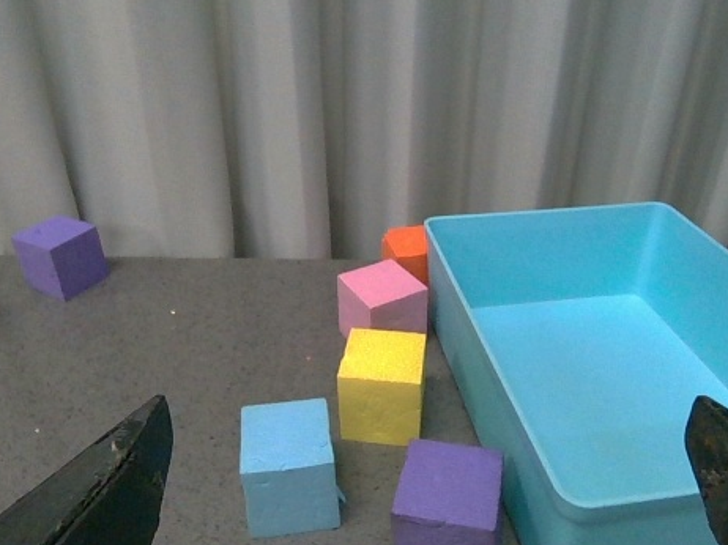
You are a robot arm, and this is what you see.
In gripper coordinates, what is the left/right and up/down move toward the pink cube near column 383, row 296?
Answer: 0.7 centimetres to the right; 21.3 centimetres down
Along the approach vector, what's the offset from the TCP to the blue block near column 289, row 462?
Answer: 19.2 centimetres
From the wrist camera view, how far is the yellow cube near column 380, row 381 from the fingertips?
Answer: 33.7 centimetres
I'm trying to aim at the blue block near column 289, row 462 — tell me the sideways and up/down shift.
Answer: 5.4 centimetres to the left; 21.7 centimetres down
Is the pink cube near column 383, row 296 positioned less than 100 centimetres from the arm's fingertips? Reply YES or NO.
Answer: YES
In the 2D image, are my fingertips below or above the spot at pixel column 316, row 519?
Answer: above
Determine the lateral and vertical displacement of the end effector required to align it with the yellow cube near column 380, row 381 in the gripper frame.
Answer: 0.2 centimetres to the right; 21.3 centimetres down
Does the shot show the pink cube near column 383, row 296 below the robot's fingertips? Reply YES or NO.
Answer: NO
